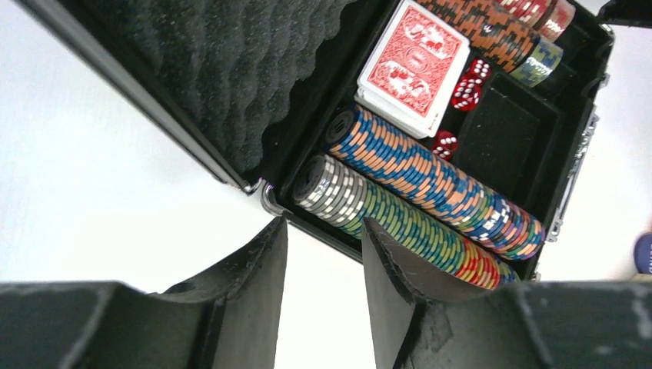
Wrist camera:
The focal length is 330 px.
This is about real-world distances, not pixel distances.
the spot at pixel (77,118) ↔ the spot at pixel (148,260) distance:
10.9cm
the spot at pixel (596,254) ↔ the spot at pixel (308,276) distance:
27.5cm
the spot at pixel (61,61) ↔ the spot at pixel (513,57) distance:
33.9cm
